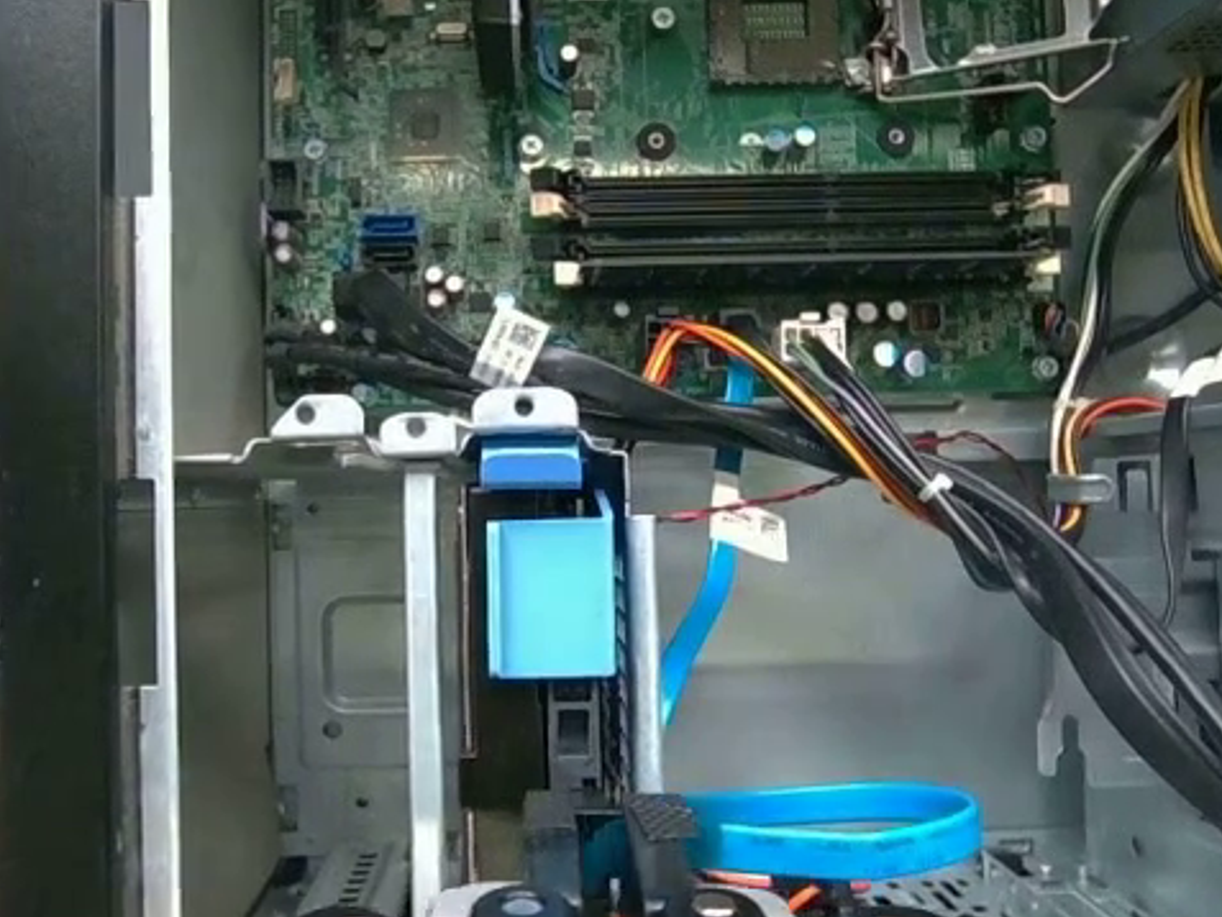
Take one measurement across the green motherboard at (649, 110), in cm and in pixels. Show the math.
Physical size: about 24.2 cm
Edge pixels: (267, 110), (1051, 110)
Size in the image = 1051 - 267 = 784 px
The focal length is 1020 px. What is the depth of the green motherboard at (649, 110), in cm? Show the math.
Distance from the camera = focal length * physical size / size in the image = 1020 * 24.2 / 784 = 31.5 cm
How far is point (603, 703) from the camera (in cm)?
17.2
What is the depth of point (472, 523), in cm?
17.2
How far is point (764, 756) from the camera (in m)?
0.323
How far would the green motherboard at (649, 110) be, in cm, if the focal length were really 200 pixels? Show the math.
Distance from the camera = focal length * physical size / size in the image = 200 * 24.2 / 784 = 6.2 cm
